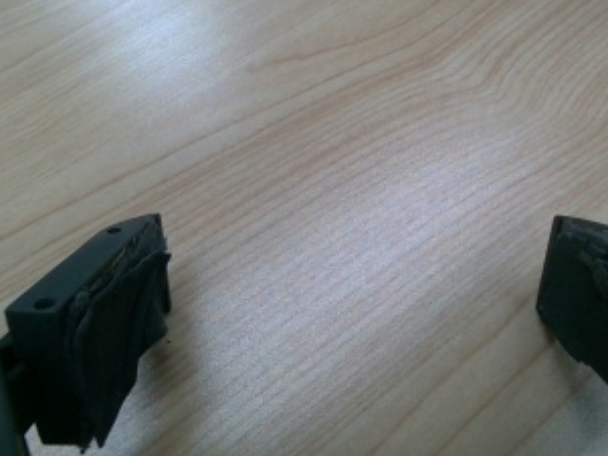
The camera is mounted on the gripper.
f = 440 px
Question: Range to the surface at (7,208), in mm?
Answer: Its depth is about 112 millimetres.

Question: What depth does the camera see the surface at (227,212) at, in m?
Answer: 0.110 metres or so.

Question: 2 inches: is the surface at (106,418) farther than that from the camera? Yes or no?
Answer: yes

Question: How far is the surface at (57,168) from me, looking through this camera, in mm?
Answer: Maybe 117 millimetres.

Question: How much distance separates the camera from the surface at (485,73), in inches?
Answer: I'd say 5.1 inches.

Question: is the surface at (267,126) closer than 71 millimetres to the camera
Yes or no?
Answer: no

